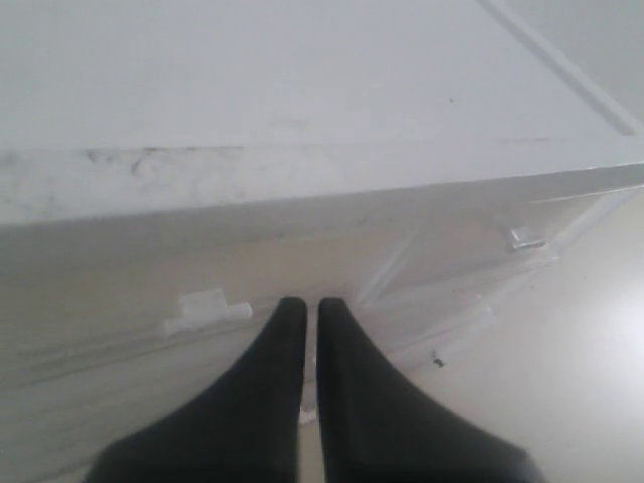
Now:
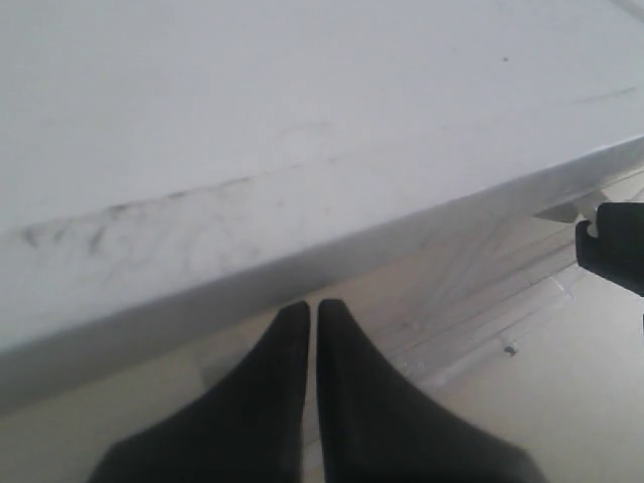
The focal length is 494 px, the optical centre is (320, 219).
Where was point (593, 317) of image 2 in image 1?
[520, 344]
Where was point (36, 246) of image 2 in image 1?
[95, 162]
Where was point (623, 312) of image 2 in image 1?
[547, 344]
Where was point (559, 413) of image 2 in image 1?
[478, 423]
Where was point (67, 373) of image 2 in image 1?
[102, 253]
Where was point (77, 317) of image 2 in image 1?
[121, 211]
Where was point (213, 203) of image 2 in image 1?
[216, 158]
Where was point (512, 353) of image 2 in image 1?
[441, 365]
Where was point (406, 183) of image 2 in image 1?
[356, 171]
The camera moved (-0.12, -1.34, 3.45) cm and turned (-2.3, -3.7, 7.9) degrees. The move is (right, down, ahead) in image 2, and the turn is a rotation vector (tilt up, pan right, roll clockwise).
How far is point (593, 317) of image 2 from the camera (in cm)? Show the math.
Same point in image 1: (520, 344)
Lens distortion: small
With the camera's turn undone = (520, 344) rotated by (2.3, 3.7, -7.9) degrees = (571, 295)
Shift in x = 571 - 593 = -22 px
Pixels from centre = 571 - 320 = 251 px
Depth = (focal length × move right - pixels from centre × move ahead) / shift = (494 × (-0.12) - 251 × 3.45) / (-22) = (-59.28 - 865.95) / (-22) = -925.23 / (-22) = 42.1 cm
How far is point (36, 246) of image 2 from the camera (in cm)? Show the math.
Same point in image 1: (95, 162)
Lens distortion: small
With the camera's turn undone = (95, 162) rotated by (2.3, 3.7, -7.9) degrees = (125, 172)
Shift in x = 125 - 36 = 89 px
Pixels from centre = 125 - 320 = -195 px
Depth = (focal length × move right - pixels from centre × move ahead) / shift = (494 × (-0.12) - (-195) × 3.45) / 89 = (-59.28 - (-672.75)) / 89 = 613.47 / 89 = 6.9 cm
